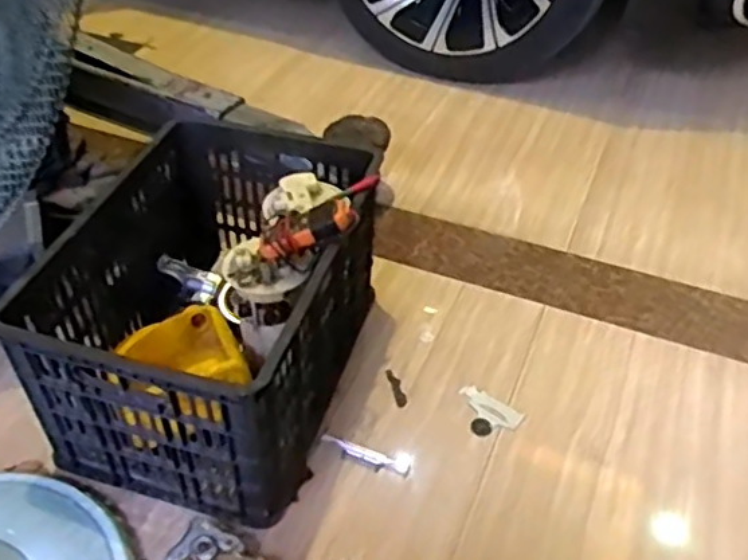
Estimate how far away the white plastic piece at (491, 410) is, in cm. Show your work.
Endpoints: (458, 391), (518, 426)
Real span ≈ 10.1 cm
Span in the image = √((518 − 458)² + (426 − 391)²) = 69 px
Focal length ≈ 770 px
Depth = focal length × real span / span in the image = 770 × 10.1 / 69 = 112.7 cm
